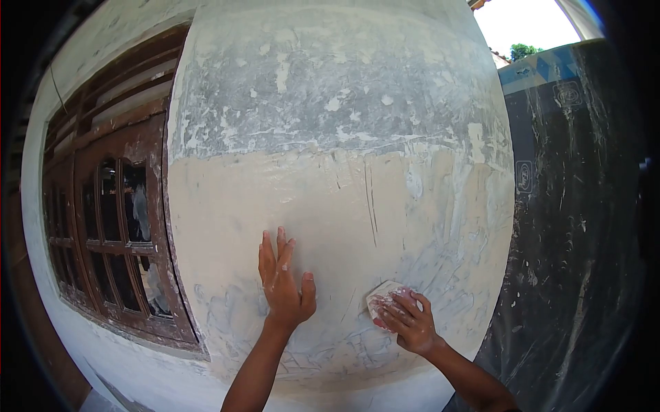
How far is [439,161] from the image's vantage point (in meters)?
0.408

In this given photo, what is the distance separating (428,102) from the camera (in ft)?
1.272

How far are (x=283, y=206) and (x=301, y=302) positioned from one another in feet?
0.566

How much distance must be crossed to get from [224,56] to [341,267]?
19.98 inches

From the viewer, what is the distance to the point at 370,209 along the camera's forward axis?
400mm

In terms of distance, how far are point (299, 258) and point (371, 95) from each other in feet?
1.156

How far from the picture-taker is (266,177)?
1.199 feet

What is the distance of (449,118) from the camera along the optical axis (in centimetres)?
40.0

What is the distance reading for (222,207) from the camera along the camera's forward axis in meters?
0.361

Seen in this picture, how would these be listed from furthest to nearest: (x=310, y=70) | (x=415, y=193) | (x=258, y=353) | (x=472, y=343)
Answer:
(x=472, y=343) > (x=415, y=193) > (x=310, y=70) > (x=258, y=353)

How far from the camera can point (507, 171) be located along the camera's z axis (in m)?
0.440

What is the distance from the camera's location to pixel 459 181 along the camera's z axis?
1.379 ft

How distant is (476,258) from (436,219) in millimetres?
190

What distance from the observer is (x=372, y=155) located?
38.7cm

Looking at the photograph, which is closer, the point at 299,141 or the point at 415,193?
the point at 299,141

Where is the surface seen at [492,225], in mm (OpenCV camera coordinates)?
(447, 40, 450)

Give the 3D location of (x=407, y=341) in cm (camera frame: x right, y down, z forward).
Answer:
(14.6, 24.7, 32.2)

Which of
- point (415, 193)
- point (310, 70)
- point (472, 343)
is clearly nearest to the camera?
point (310, 70)

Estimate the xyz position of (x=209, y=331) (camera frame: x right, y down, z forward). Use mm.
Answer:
(-285, 285, 383)

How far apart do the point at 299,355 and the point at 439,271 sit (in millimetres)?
392

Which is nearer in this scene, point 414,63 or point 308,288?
point 308,288

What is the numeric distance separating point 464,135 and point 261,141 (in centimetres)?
45.8

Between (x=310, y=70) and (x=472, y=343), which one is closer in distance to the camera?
(x=310, y=70)
